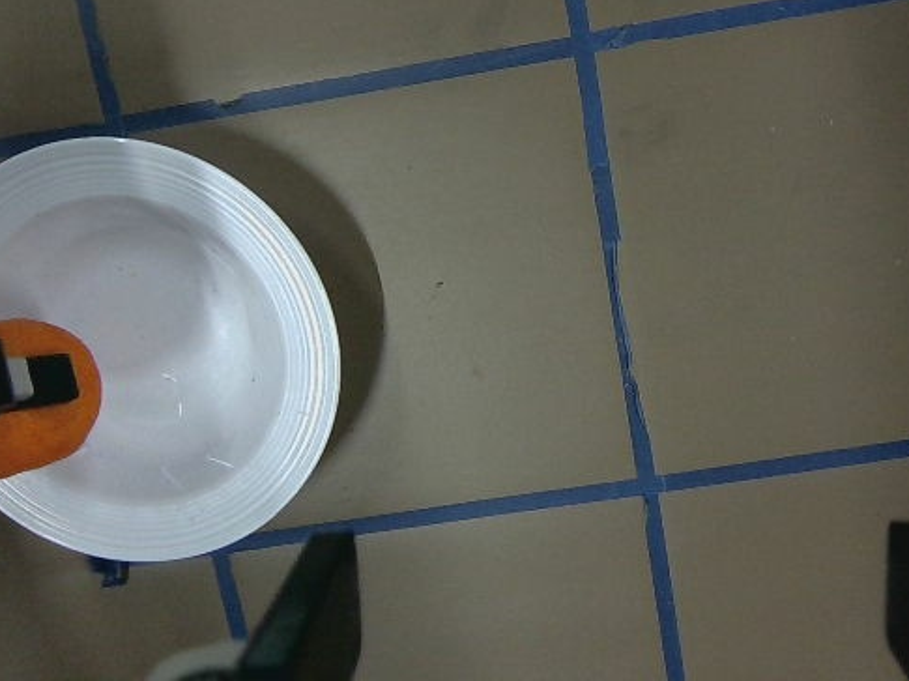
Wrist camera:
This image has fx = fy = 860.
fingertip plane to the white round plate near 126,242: 29.3 centimetres
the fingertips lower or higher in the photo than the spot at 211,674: Higher
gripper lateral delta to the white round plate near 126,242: Left by 23.4 centimetres
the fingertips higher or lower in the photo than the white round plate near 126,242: Lower
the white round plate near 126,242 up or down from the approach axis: Up
